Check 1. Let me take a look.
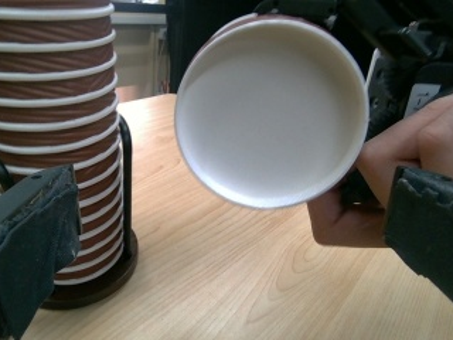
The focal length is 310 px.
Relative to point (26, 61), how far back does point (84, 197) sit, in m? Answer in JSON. {"estimate_m": 0.052}
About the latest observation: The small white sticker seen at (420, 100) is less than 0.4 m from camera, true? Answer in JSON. {"estimate": true}
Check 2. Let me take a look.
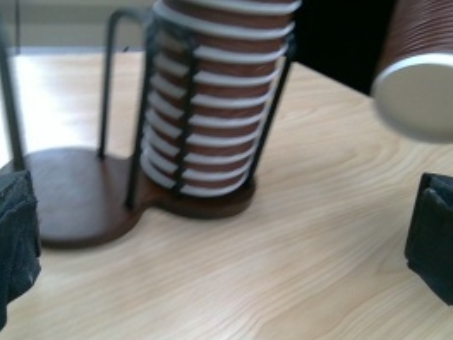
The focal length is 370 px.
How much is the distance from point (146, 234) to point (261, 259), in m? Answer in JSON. {"estimate_m": 0.080}
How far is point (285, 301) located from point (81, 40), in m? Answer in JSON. {"estimate_m": 1.619}
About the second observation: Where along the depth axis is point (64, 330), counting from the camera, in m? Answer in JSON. {"estimate_m": 0.178}
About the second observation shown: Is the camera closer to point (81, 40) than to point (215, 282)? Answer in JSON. {"estimate": false}
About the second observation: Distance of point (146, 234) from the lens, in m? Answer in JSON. {"estimate_m": 0.250}
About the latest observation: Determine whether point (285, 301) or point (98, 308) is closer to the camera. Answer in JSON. {"estimate": "point (98, 308)"}
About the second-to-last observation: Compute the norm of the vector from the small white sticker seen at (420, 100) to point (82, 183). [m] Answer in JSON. {"estimate_m": 0.193}
